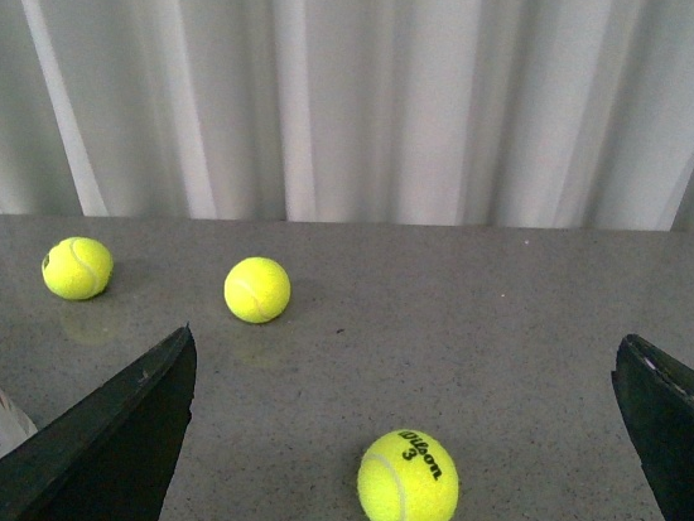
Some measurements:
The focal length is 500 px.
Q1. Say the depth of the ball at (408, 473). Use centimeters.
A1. ~32.2 centimetres

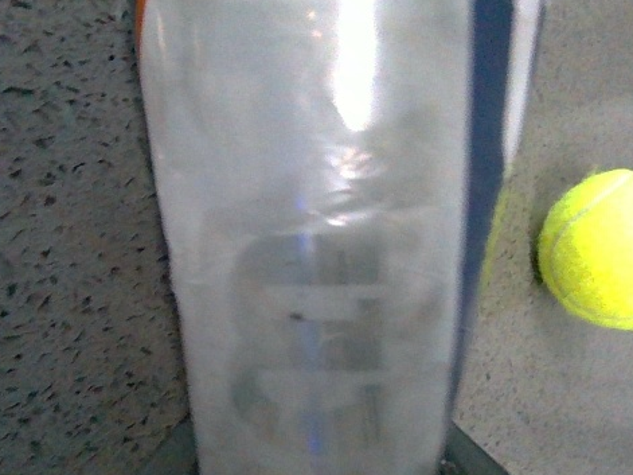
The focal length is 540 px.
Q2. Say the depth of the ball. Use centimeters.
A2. ~19.3 centimetres

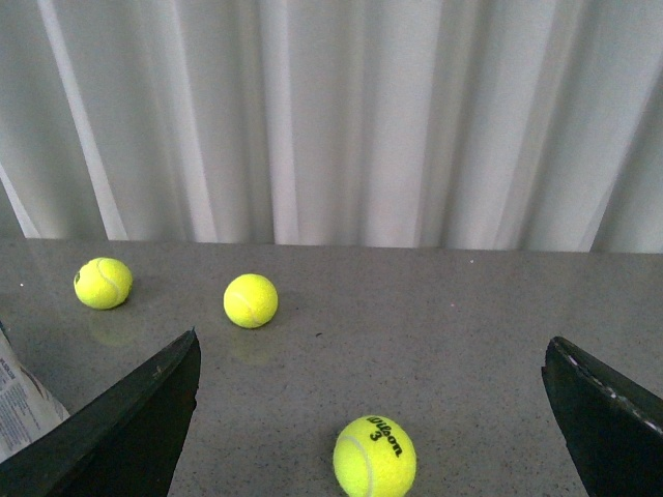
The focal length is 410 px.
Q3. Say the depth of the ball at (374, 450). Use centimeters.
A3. ~32.2 centimetres

